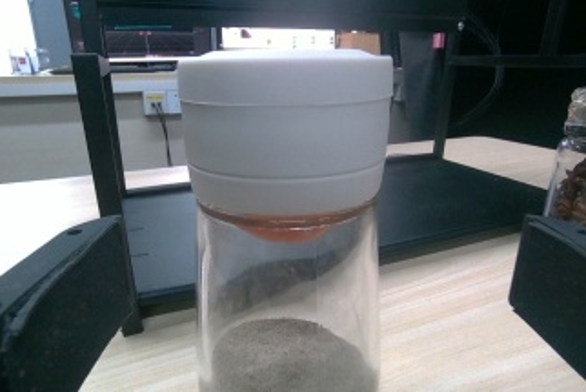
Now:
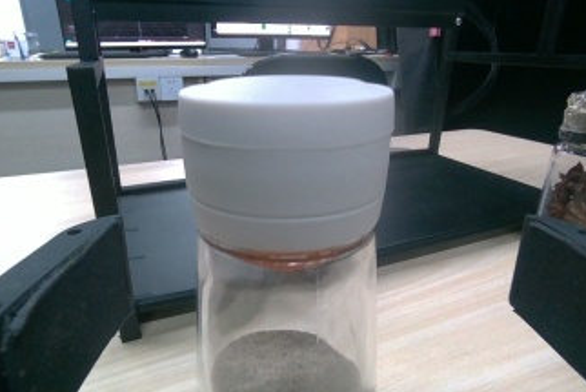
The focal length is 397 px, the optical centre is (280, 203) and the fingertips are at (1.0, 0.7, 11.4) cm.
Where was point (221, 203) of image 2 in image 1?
[217, 162]
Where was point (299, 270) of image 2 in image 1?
[300, 240]
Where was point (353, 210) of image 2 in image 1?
[354, 173]
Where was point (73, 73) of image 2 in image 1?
[76, 61]
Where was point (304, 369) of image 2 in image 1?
[307, 354]
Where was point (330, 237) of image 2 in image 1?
[330, 201]
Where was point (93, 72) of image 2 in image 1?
[97, 60]
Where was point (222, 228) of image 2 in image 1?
[221, 194]
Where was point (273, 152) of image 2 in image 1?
[271, 109]
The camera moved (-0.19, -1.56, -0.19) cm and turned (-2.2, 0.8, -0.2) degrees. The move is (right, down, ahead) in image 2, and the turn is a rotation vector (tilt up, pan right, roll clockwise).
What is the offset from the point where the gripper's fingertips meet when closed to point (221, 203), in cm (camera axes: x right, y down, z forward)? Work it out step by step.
In image 1: (217, 162)
Lens distortion: small
Without the rotation = (217, 162) rotated by (2.2, -0.8, 0.2) degrees = (211, 146)
Disparity in y = 146 - 203 = -57 px
Pixels from centre = 146 - 203 = -57 px
Depth = (focal length * move down - pixels from centre * move ahead) / disparity = (397 * (-1.56) - (-57) * (-0.19)) / (-57) = (-619.32 - 10.83) / (-57) = -630.15 / (-57) = 11.1 cm
Right of the camera = (x - centre x) * depth / focal length = (221 - 280) * 11.1 / 397 = -1.6 cm
Down from the camera = (y - centre y) * depth / focal length = (203 - 203) * 11.1 / 397 = 0.0 cm
Offset = (right, down, depth) - fingertips = (-1.6, 0.0, 11.1) - (1.0, 0.7, 11.4) = (-2.6, -0.7, -0.3) cm
Between the fingers? maybe
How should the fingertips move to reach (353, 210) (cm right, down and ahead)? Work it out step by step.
In image 1: (354, 173)
Lens distortion: small
Without the rotation = (354, 173) rotated by (2.2, -0.8, 0.2) degrees = (349, 158)
Disparity in y = 158 - 210 = -52 px
Pixels from centre = 158 - 203 = -45 px
Depth = (focal length * move down - pixels from centre * move ahead) / disparity = (397 * (-1.56) - (-45) * (-0.19)) / (-52) = (-619.32 - 8.55) / (-52) = -627.87 / (-52) = 12.1 cm
Right of the camera = (x - centre x) * depth / focal length = (353 - 280) * 12.1 / 397 = 2.2 cm
Down from the camera = (y - centre y) * depth / focal length = (210 - 203) * 12.1 / 397 = 0.2 cm
Offset = (right, down, depth) - fingertips = (2.2, 0.2, 12.1) - (1.0, 0.7, 11.4) = (1.2, -0.5, 0.7) cm
Between the fingers? maybe
